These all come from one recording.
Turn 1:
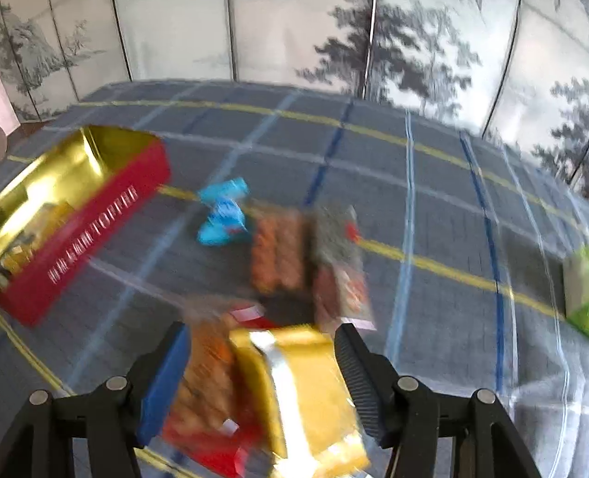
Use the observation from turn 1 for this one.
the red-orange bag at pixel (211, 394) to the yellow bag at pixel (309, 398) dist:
5.2 centimetres
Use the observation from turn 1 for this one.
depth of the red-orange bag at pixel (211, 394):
12.9 centimetres
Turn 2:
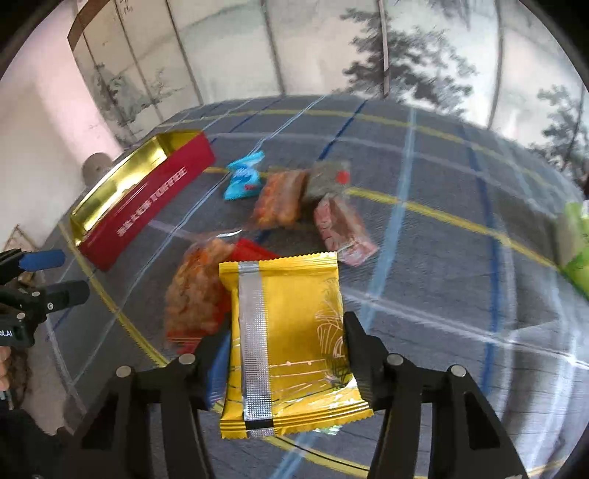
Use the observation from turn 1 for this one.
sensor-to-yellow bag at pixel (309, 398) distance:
13.4 centimetres
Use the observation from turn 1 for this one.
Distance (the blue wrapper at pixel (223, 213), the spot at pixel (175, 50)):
106.0 centimetres
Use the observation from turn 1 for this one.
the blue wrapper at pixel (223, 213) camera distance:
23.0 centimetres
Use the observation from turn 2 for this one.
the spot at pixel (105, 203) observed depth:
30.7 centimetres
